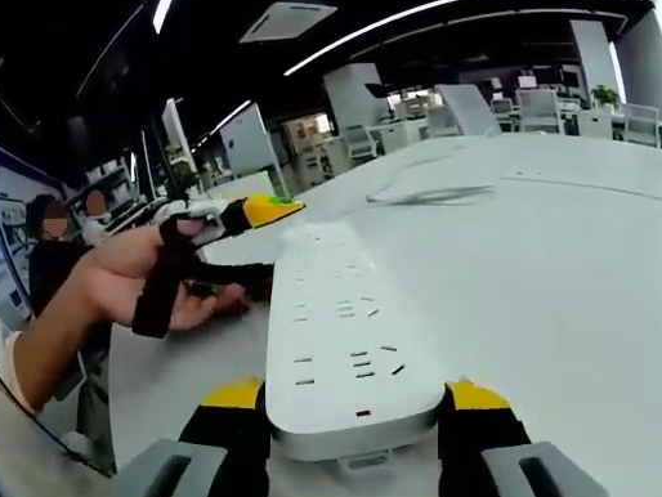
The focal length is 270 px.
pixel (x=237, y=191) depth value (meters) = 1.95
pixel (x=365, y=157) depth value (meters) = 3.79
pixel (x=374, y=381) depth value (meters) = 0.09
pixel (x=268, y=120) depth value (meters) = 4.78
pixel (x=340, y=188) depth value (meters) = 0.57
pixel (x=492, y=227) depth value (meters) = 0.24
